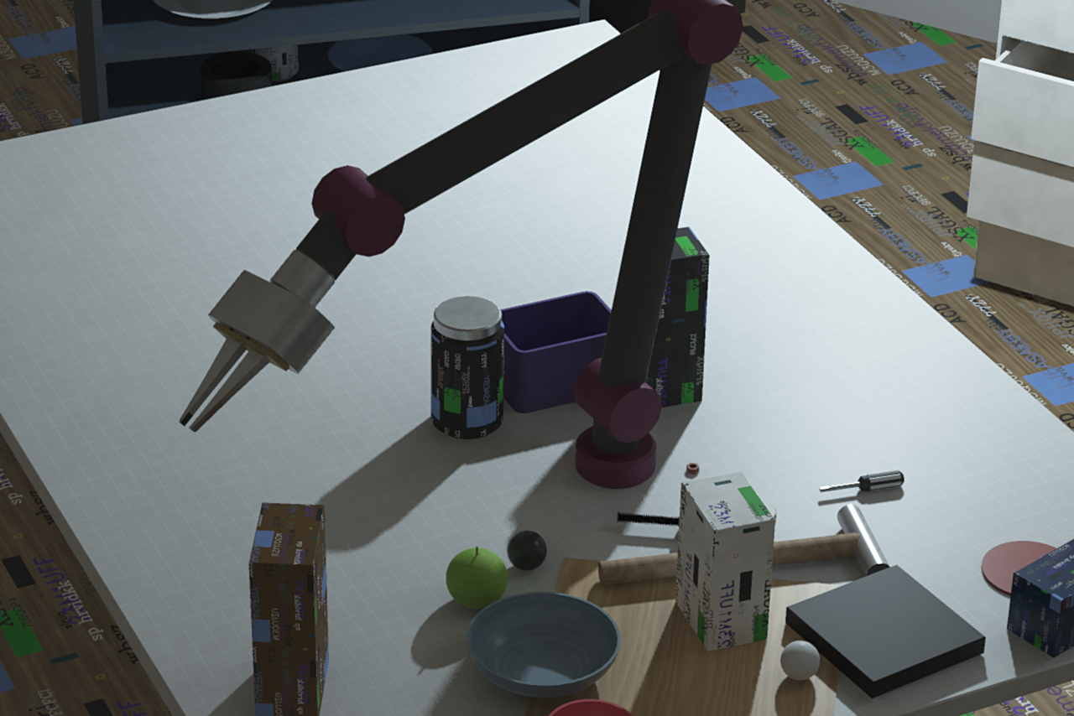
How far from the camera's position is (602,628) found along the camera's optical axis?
3.121m

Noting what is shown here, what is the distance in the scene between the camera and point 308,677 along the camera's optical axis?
3.000 meters

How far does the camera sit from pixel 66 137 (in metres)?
4.069

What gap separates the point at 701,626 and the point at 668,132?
0.517 meters

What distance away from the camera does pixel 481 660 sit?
309.0cm

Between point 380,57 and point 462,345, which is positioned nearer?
point 462,345

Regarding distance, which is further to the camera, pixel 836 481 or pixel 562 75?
pixel 836 481

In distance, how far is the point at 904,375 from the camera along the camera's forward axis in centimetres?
359.7

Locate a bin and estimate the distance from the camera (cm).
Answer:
(550, 348), 348.3 cm

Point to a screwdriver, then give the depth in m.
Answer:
(872, 482), 3.381 m

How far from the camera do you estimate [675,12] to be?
315.0 centimetres

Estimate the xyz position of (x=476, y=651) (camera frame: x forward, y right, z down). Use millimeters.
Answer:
(3092, -61, 297)

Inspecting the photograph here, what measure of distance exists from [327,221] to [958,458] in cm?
81.3

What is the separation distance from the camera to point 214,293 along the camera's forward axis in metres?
3.733

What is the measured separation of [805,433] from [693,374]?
0.147 meters

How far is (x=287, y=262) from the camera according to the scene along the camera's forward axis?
3.092m

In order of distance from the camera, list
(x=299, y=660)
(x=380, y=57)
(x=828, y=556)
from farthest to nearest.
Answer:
(x=380, y=57), (x=828, y=556), (x=299, y=660)

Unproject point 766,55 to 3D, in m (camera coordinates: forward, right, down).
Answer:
(5.695, 0.427, -0.563)

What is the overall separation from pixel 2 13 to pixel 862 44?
162.3 centimetres
